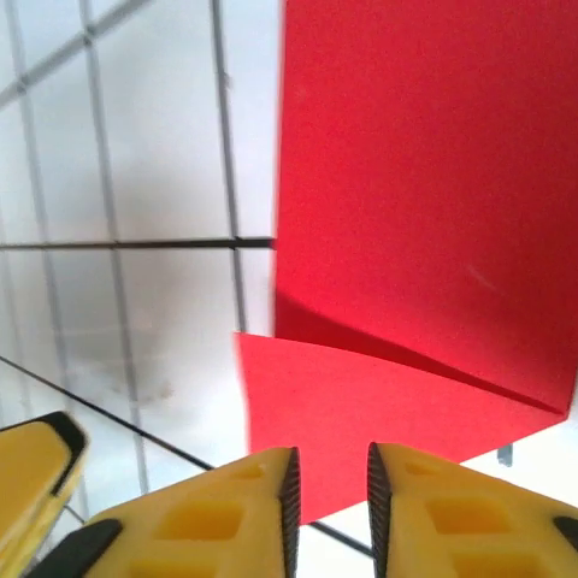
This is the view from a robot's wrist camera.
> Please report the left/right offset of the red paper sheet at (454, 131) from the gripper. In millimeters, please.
right: 29
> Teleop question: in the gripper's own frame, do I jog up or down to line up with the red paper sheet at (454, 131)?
up
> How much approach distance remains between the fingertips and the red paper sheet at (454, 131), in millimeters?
50
